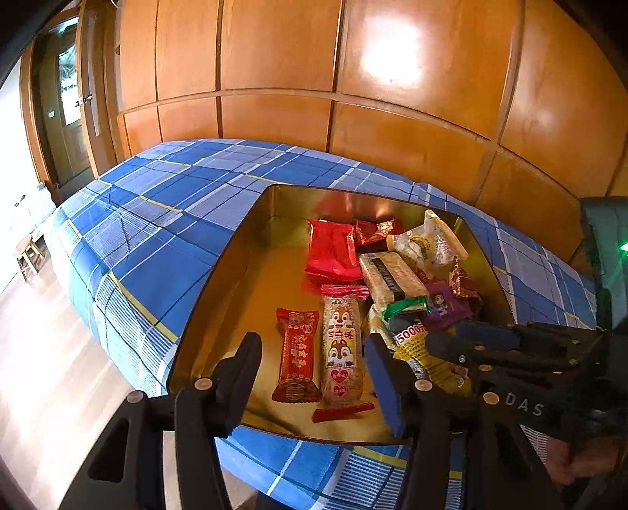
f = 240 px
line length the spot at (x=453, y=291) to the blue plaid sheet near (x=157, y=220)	16.3 inches
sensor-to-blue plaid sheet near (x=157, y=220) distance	12.6 inches
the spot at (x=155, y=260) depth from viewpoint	10.2 inches
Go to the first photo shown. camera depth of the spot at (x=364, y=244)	10.9 inches
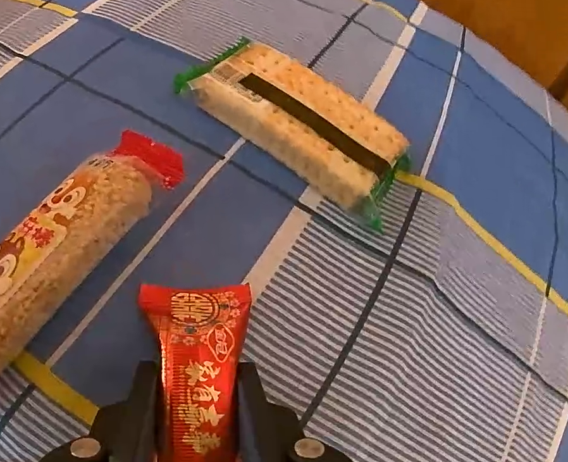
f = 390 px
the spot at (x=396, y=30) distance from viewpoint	9.7 inches
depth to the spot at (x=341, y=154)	6.0 inches
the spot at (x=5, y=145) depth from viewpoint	5.4 inches
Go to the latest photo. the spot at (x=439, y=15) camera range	11.2 inches
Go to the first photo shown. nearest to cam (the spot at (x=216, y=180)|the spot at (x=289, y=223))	the spot at (x=289, y=223)
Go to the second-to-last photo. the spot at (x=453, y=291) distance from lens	8.3 inches
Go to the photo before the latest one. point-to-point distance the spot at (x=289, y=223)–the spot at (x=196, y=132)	26.3 inches
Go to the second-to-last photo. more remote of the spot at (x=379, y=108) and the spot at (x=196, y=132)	the spot at (x=196, y=132)
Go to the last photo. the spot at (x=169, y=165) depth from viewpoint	4.9 inches
